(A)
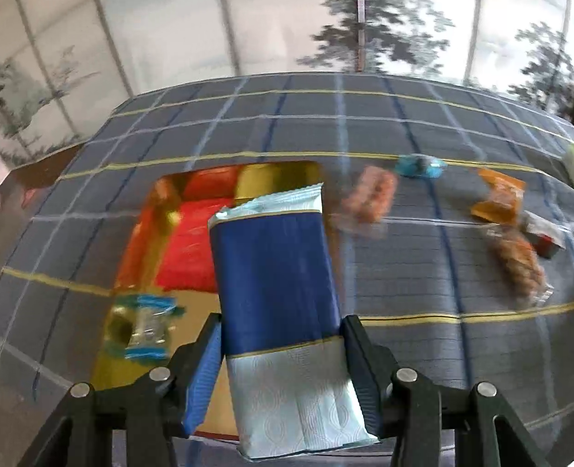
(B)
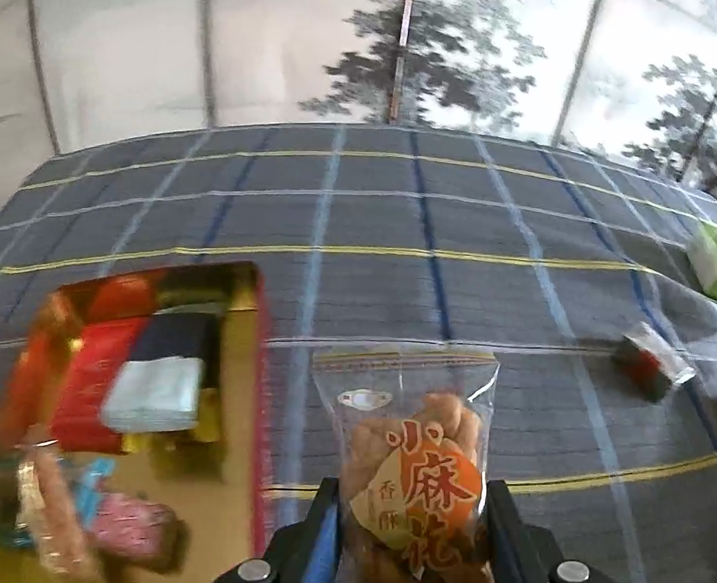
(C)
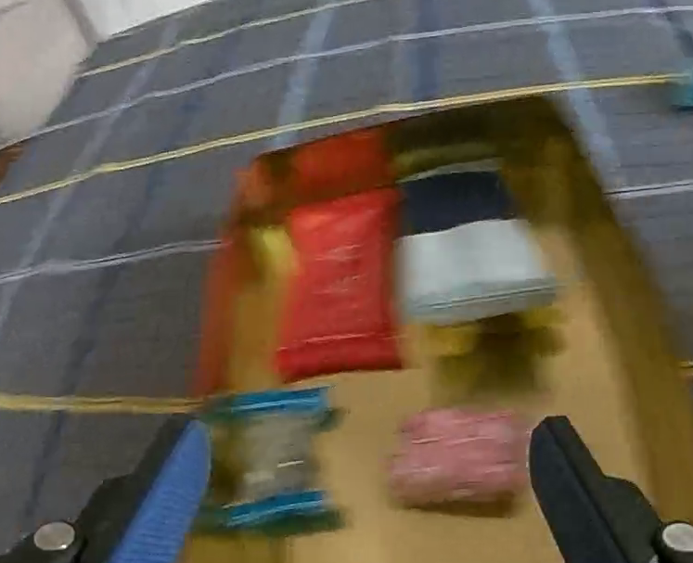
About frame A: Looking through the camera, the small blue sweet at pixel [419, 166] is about 0.302 m away.
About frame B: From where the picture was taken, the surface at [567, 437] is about 0.241 m away.
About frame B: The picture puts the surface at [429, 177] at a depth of 0.500 m.
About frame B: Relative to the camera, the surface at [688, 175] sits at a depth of 1.095 m.
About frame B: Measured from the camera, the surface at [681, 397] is 0.263 m away.
